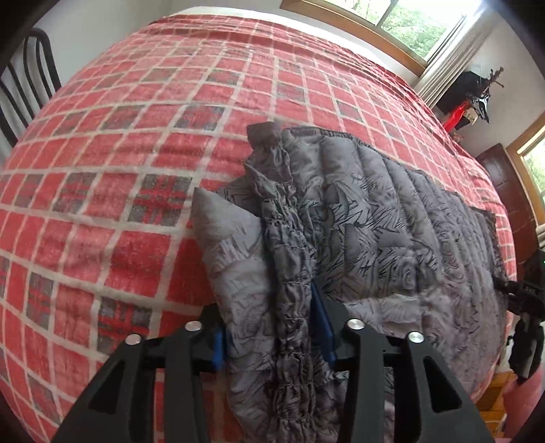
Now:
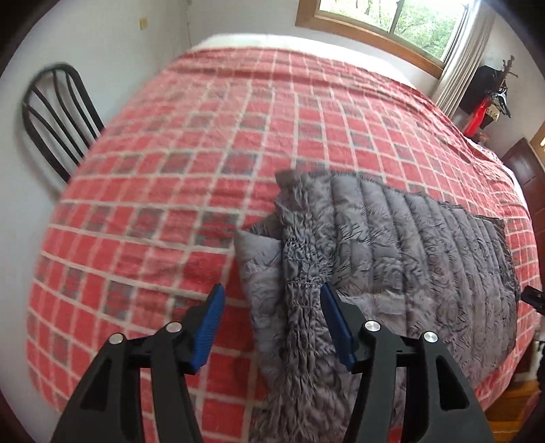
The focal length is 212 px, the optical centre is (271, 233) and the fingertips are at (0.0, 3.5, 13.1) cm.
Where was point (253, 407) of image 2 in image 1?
out of view
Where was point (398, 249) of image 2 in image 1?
[409, 235]
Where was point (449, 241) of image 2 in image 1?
[456, 228]
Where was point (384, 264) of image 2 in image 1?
[393, 256]
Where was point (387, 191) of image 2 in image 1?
[388, 162]
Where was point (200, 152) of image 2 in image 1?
[153, 104]
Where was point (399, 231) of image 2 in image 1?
[408, 212]
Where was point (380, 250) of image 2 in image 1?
[388, 237]
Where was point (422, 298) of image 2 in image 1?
[440, 297]
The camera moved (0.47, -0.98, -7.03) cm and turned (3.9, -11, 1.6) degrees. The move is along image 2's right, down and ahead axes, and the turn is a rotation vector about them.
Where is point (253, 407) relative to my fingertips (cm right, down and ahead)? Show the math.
In image 1: out of view, so can't triangulate
Estimated depth ≈ 14.6 cm
Right of the camera ≈ -1.7 cm
Down from the camera ≈ 16.2 cm
Offset = (right, down, depth) − fingertips = (-1.7, 16.2, 14.6) − (0.0, 3.5, 13.1) = (-1.7, 12.7, 1.5) cm
Between the fingers? no
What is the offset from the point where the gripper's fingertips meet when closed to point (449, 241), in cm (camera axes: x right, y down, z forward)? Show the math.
In image 1: (456, 228)
Lens distortion: too large to triangulate
Estimated depth ≈ 19.3 cm
Right of the camera ≈ 22.2 cm
Down from the camera ≈ 1.0 cm
Offset = (right, down, depth) − fingertips = (22.2, 1.0, 19.3) − (0.0, 3.5, 13.1) = (22.2, -2.5, 6.2) cm
Between the fingers? no
